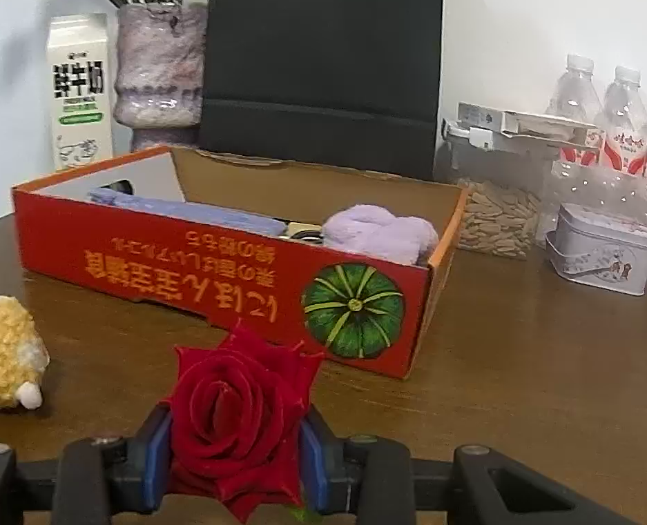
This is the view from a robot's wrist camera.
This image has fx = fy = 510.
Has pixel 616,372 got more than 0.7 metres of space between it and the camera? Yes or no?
No.

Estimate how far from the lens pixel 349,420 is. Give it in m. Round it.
0.25 metres.

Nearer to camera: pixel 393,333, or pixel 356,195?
Pixel 393,333.

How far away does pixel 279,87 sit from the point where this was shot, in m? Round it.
0.51 metres.

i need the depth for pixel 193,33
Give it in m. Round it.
0.52 metres.

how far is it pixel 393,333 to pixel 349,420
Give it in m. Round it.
0.05 metres.

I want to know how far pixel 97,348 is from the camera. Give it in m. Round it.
0.29 metres.

